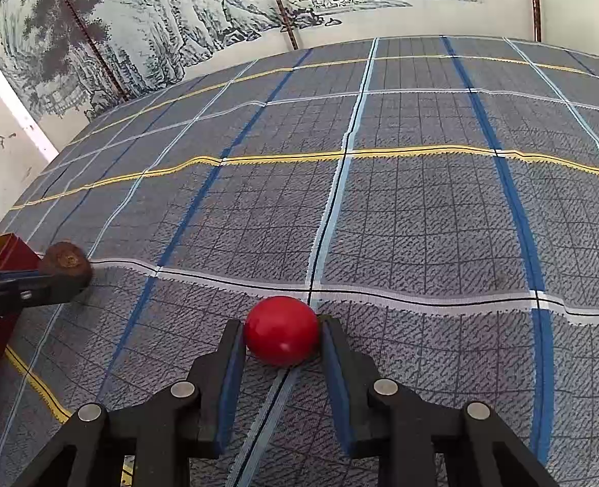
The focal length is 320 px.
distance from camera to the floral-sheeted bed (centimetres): not in this picture
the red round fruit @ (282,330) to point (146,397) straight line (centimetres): 8.3
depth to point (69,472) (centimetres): 4.3
